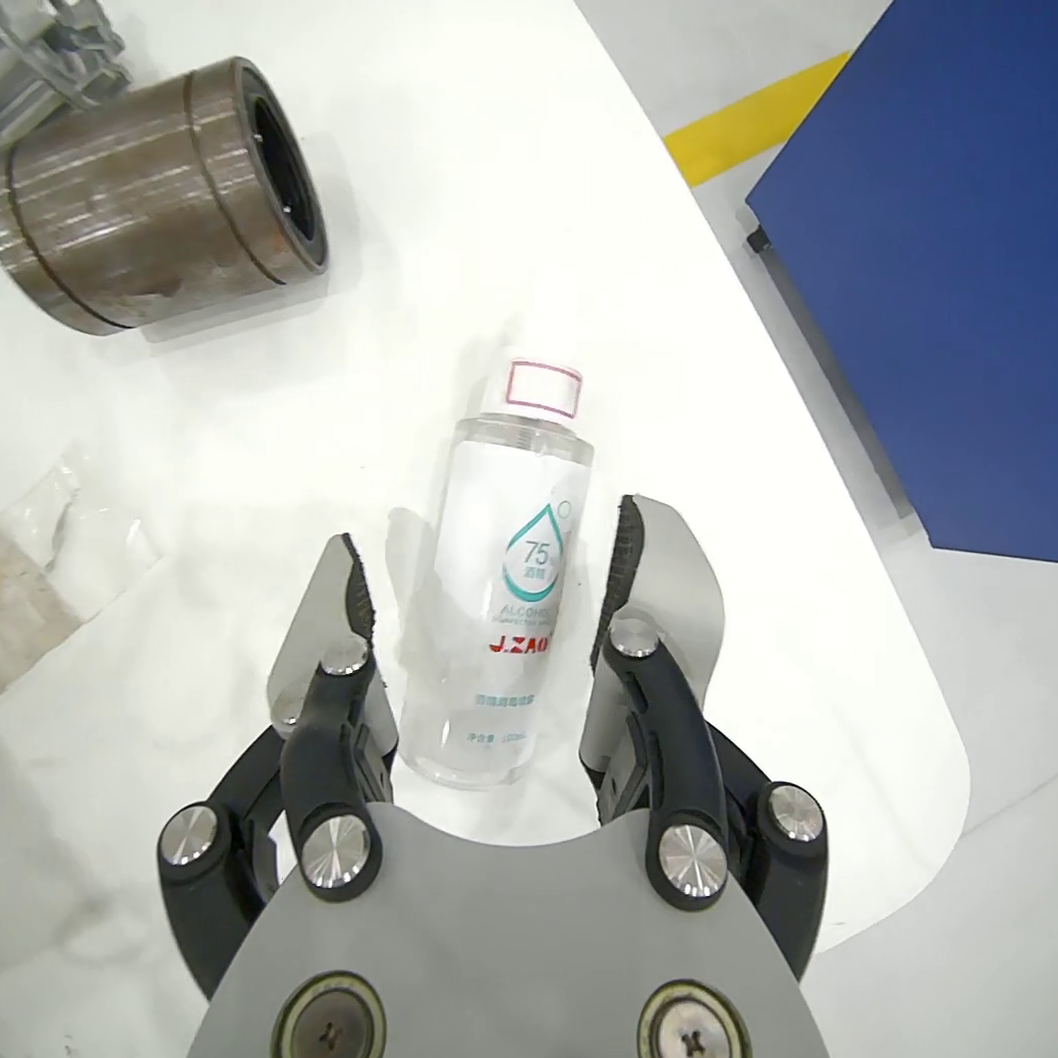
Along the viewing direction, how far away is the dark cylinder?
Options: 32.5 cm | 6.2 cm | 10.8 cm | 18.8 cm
10.8 cm
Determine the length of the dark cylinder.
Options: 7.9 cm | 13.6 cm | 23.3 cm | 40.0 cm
7.9 cm
